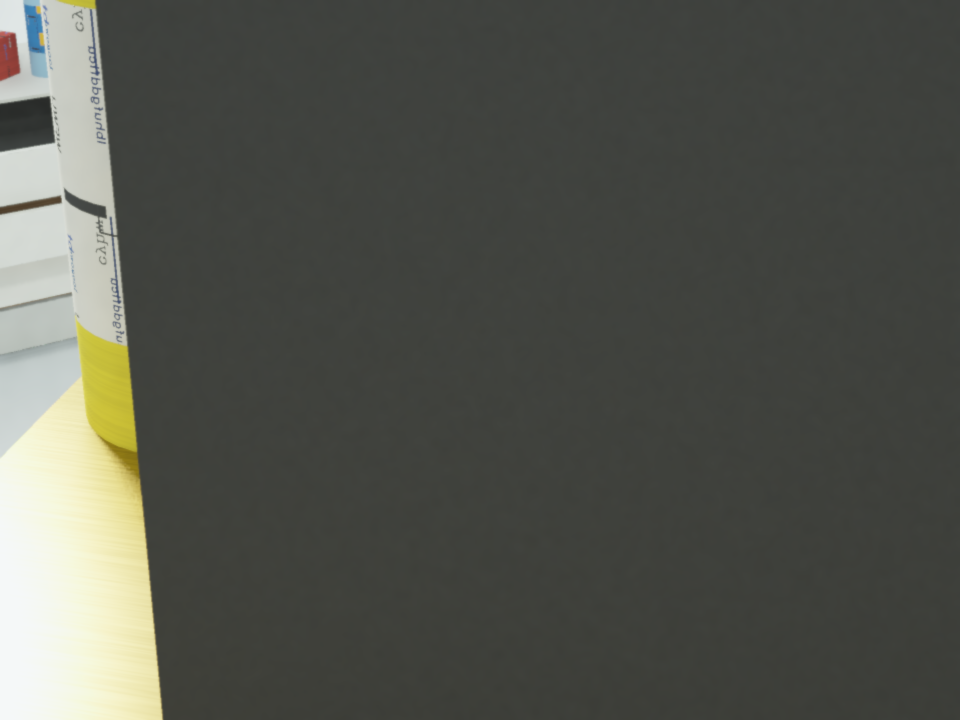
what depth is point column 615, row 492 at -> 0.321 m
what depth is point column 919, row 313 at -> 0.288 m
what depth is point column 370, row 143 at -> 0.298 m
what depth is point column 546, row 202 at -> 0.295 m
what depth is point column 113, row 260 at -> 0.484 m
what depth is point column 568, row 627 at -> 0.339 m
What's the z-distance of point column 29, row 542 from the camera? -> 0.466 m
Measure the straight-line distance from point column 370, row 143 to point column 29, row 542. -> 0.227 m
